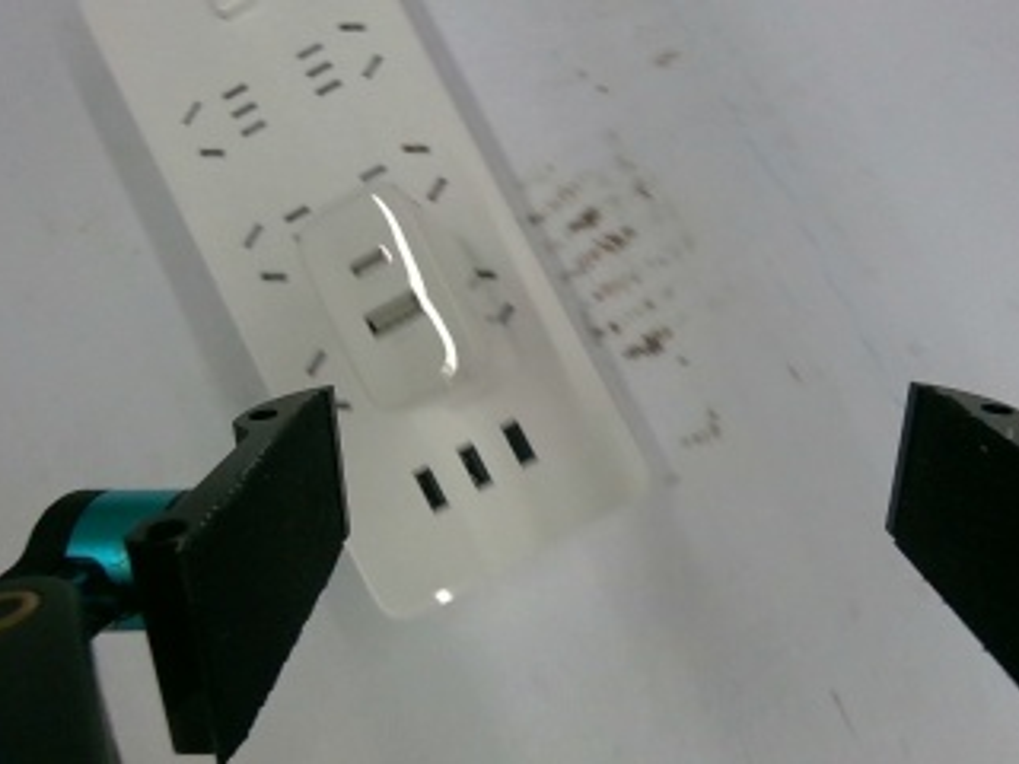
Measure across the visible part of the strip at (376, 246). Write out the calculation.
Physical span ~ 8.4 cm
Edge pixels: (234, 317), (494, 188)
Apparent span = sqrt((494 - 234)**2 + (317 - 188)**2) = 290 px
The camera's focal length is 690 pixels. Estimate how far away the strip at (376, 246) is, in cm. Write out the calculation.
Distance = focal length * physical span / apparent span = 690 * 8.4 / 290 = 20.0 cm
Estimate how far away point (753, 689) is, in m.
0.216
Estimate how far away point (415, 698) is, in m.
0.220
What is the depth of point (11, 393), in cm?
23.1
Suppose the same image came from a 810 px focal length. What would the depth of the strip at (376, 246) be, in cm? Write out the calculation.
Distance = focal length * physical span / apparent span = 810 * 8.4 / 290 = 23.5 cm
